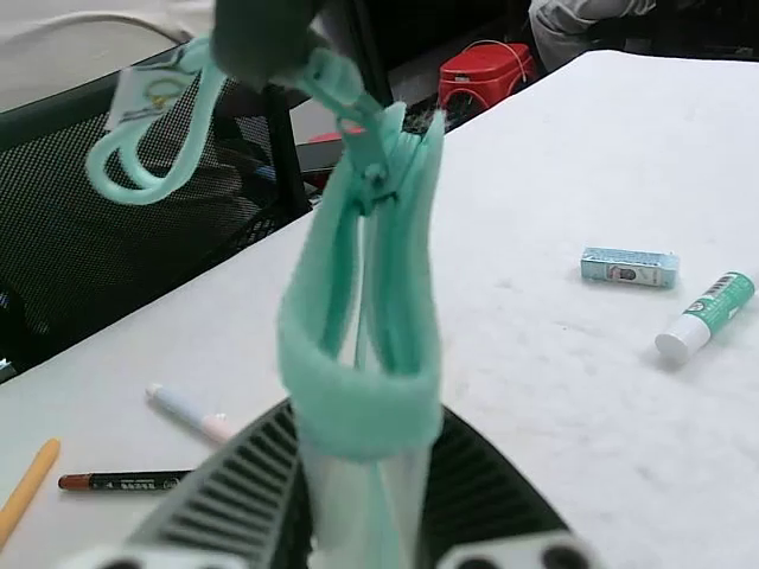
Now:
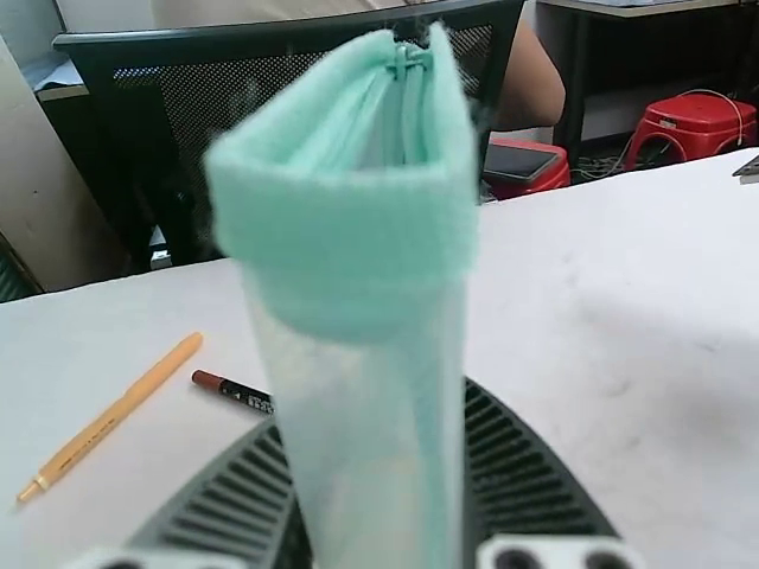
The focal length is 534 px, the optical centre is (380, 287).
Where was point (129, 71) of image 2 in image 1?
out of view
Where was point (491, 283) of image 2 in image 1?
hidden
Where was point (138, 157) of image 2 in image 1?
out of view
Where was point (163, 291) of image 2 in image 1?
[6, 409]
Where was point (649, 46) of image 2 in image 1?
[425, 13]
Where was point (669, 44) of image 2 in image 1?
[441, 6]
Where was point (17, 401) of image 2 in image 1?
out of view
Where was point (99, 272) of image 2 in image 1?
out of view
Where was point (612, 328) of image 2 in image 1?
hidden
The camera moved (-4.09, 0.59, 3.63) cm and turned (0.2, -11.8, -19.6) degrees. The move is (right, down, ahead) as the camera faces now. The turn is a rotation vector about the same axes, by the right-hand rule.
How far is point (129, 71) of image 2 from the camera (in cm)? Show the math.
In image 1: out of view, so can't triangulate
Estimated depth ~ 52.9 cm
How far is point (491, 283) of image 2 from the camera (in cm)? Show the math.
In image 1: hidden, so can't triangulate
Estimated depth ~ 37.5 cm
